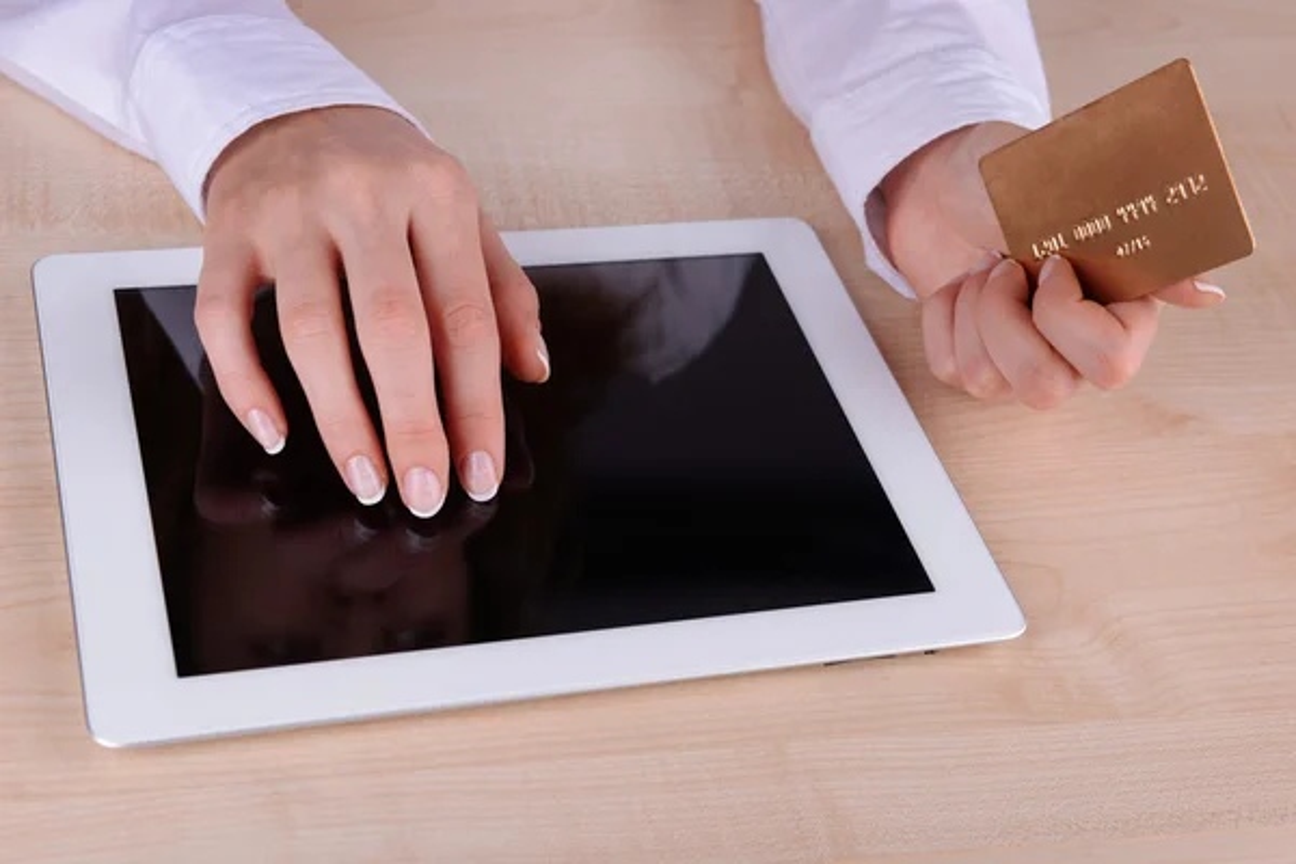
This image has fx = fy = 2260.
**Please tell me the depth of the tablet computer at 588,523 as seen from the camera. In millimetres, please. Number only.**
608

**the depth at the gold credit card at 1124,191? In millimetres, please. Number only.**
596

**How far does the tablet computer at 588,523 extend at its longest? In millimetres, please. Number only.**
235

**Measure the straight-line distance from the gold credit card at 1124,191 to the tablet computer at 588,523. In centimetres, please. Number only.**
16.7

